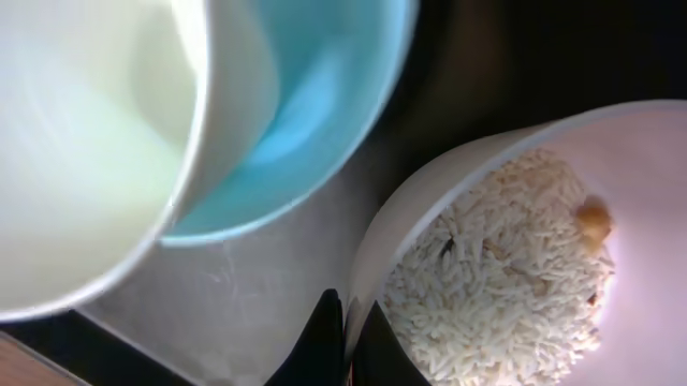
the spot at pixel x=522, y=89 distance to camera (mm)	128
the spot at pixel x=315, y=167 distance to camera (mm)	133
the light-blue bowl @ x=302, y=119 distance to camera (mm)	132
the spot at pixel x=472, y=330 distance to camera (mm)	132
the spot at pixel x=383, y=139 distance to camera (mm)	134
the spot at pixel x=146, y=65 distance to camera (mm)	130
